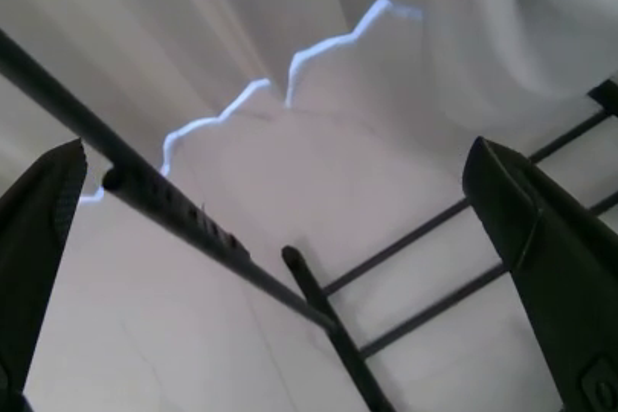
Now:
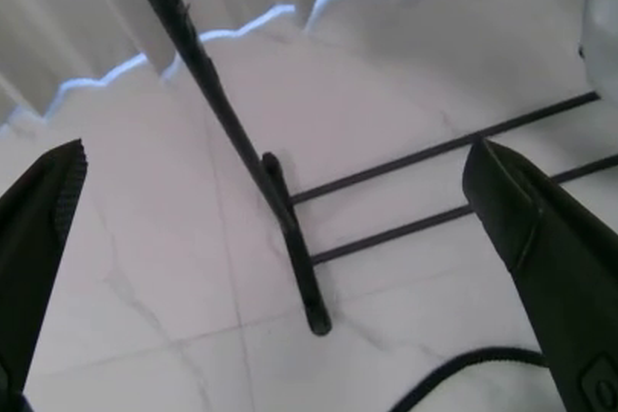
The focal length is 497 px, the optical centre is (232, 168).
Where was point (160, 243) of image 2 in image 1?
[203, 362]
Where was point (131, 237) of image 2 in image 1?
[171, 361]
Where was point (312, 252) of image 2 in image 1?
[359, 345]
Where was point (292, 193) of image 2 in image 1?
[322, 285]
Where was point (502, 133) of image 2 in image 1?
hidden
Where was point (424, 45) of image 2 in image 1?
[410, 95]
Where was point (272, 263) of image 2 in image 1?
[321, 363]
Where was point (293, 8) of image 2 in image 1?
[268, 81]
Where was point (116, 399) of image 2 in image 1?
out of view
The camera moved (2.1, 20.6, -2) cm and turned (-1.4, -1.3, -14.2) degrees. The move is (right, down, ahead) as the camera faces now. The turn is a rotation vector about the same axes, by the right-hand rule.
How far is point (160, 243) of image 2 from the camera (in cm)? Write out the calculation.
In image 1: (203, 362)
Lens distortion: small
With the camera's turn undone = (203, 362) rotated by (1.4, 1.3, 14.2) degrees = (170, 336)
Shift in y = 336 - 243 = 93 px
Pixels from centre = 336 - 168 = 168 px
Depth = (focal length * move down - pixels from centre * move ahead) / shift = (497 * 20.6 - 168 * (-2)) / 93 = (10238.2 - (-336)) / 93 = 10574.2 / 93 = 113.7 cm
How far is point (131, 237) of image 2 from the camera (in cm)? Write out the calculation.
In image 1: (171, 361)
Lens distortion: small
With the camera's turn undone = (171, 361) rotated by (1.4, 1.3, 14.2) degrees = (139, 327)
Shift in y = 327 - 237 = 90 px
Pixels from centre = 327 - 168 = 159 px
Depth = (focal length * move down - pixels from centre * move ahead) / shift = (497 * 20.6 - 159 * (-2)) / 90 = (10238.2 - (-318)) / 90 = 10556.2 / 90 = 117.3 cm
